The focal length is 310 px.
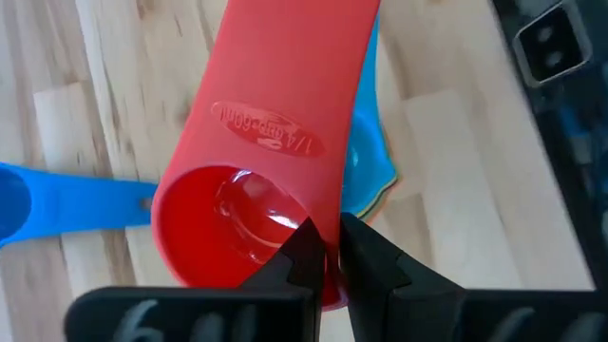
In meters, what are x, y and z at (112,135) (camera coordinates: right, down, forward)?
(-0.142, -0.028, 0.224)

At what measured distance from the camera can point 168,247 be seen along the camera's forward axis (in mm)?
105

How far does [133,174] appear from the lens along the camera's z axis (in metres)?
0.22

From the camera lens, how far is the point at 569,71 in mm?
201

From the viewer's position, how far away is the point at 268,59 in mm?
80

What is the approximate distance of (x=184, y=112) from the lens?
0.23m

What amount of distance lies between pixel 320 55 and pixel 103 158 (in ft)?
0.69

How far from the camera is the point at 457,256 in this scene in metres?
0.22

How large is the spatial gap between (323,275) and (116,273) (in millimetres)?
204

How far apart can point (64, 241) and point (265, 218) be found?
18.4 centimetres

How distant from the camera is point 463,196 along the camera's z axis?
0.749ft

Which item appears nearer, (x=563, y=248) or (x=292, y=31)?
(x=292, y=31)

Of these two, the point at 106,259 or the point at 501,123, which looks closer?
the point at 106,259

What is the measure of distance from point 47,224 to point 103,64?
121mm

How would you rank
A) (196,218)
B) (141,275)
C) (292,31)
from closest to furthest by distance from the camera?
(292,31) → (196,218) → (141,275)

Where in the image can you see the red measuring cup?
(256,180)

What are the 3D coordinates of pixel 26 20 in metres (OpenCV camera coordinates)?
(-0.212, -0.116, 0.232)

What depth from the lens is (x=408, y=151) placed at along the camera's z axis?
0.23m
